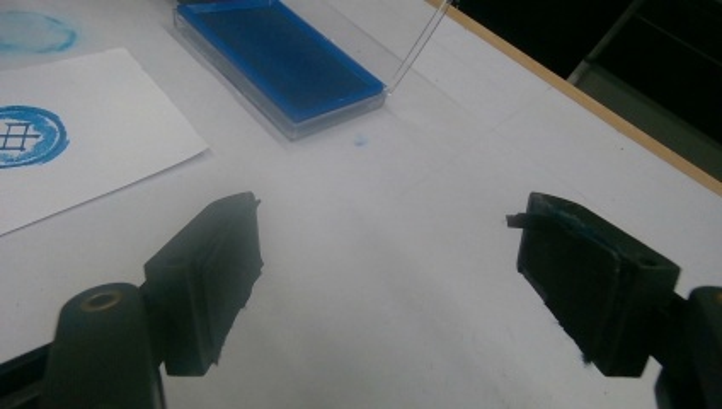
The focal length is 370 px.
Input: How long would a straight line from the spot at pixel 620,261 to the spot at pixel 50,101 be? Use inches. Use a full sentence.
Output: The direct distance between the spot at pixel 620,261 and the spot at pixel 50,101 works out to 9.9 inches.
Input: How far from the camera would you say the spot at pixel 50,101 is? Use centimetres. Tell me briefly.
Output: The depth of the spot at pixel 50,101 is 19.1 centimetres.
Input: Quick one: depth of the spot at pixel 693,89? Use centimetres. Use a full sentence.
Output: Measured from the camera, the spot at pixel 693,89 is 130.2 centimetres away.
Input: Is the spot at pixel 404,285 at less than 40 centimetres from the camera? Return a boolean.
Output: True
